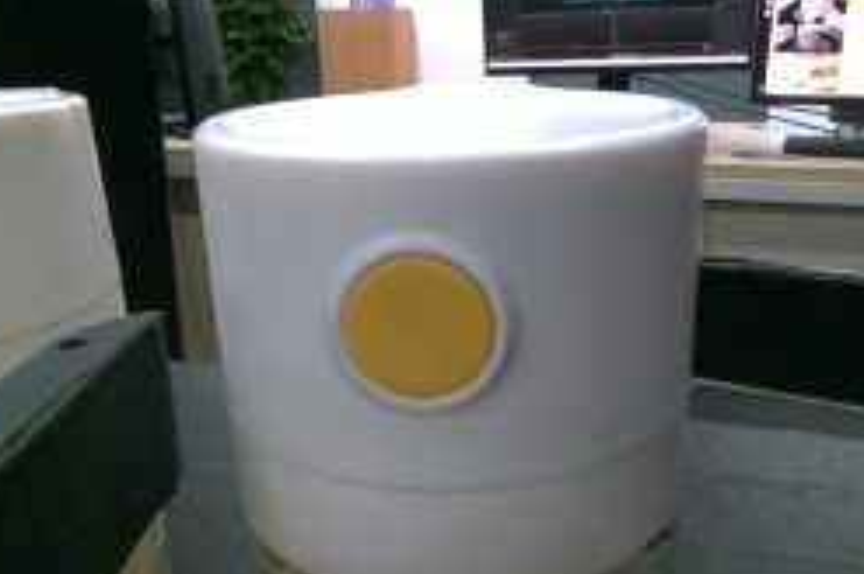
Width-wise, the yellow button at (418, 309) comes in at 14 mm.
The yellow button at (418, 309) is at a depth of 68 mm.
